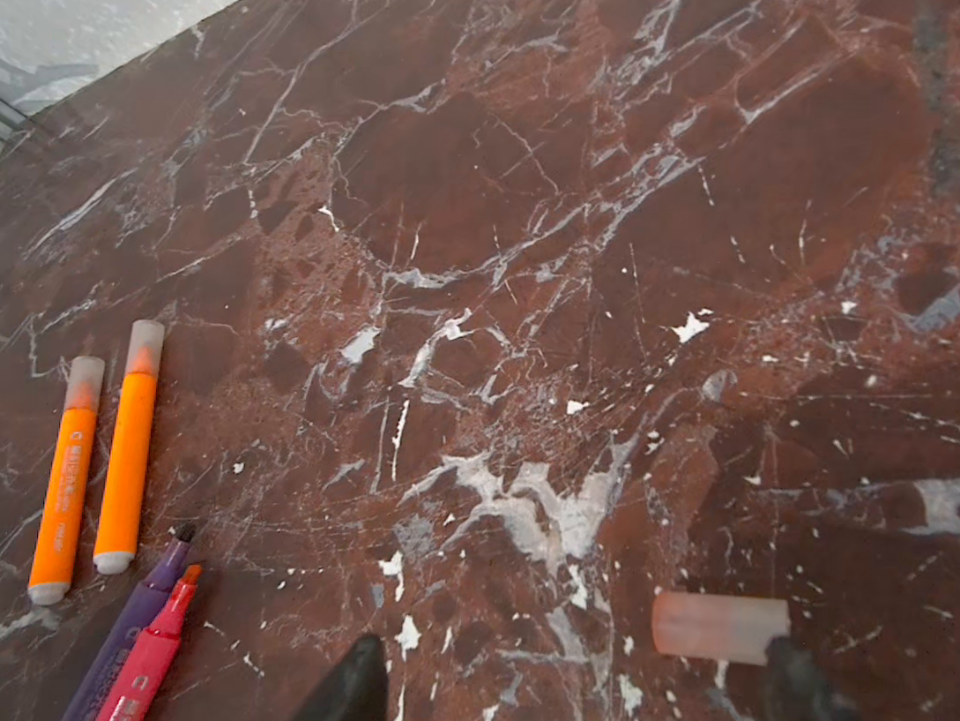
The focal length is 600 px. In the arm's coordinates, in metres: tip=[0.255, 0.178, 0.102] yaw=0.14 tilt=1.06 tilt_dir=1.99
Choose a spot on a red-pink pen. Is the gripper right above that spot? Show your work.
Red-pink pen: pixel (121, 717)
Where the gripper would land: (705, 676)
Offset right in the picture ≈ -0.228 m
Offset up in the picture ≈ -0.010 m
Picture right, in the arm's axes = (cos(yaw), sin(yaw)) = (cos(0.14), sin(0.14)) = (0.990, 0.140)
Picture up, in the arm's axes = (-sin(yaw), cos(yaw)) = (-0.140, 0.990)
Move = offset right * picture right + offset up * picture up = -0.228 * (0.990, 0.140) + (-0.010) * (-0.140, 0.990) = (-0.224, -0.042) m
Target = tip + move = (0.255, 0.178) + (-0.224, -0.042) = (0.031, 0.136) m
Length of the move = sqrt((-0.224)^2 + (-0.042)^2) = 0.228 m
Lined up (within 0.02 m)? 0.228 >= 0.02, so no
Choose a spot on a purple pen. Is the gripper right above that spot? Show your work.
Purple pen: pixel (150, 596)
Where the gripper would land: (705, 676)
Offset right in the picture ≈ -0.229 m
Offset up in the picture ≈ 0.031 m
Picture right, in the arm's axes = (cos(yaw), sin(yaw)) = (cos(0.14), sin(0.14)) = (0.990, 0.140)
Picture up, in the arm's axes = (-sin(yaw), cos(yaw)) = (-0.140, 0.990)
Move = offset right * picture right + offset up * picture up = -0.229 * (0.990, 0.140) + 0.031 * (-0.140, 0.990) = (-0.231, -0.001) m
Target = tip + move = (0.255, 0.178) + (-0.231, -0.001) = (0.024, 0.177) m
Length of the move = sqrt((-0.231)^2 + (-0.001)^2) = 0.231 m
Lined up (within 0.02 m)? 0.231 >= 0.02, so no
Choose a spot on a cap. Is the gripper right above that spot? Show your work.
Cap: pixel (144, 334)
Where the gripper would land: (705, 676)
Offset right in the picture ≈ -0.300 m
Offset up in the picture ≈ 0.165 m
Picture right, in the arm's axes = (cos(yaw), sin(yaw)) = (cos(0.14), sin(0.14)) = (0.990, 0.140)
Picture up, in the arm's axes = (-sin(yaw), cos(yaw)) = (-0.140, 0.990)
Move = offset right * picture right + offset up * picture up = -0.300 * (0.990, 0.140) + 0.165 * (-0.140, 0.990) = (-0.320, 0.121) m
Target = tip + move = (0.255, 0.178) + (-0.320, 0.121) = (-0.065, 0.299) m
Length of the move = sqrt((-0.320)^2 + 0.121^2) = 0.342 m
Lined up (within 0.02 m)? 0.342 >= 0.02, so no
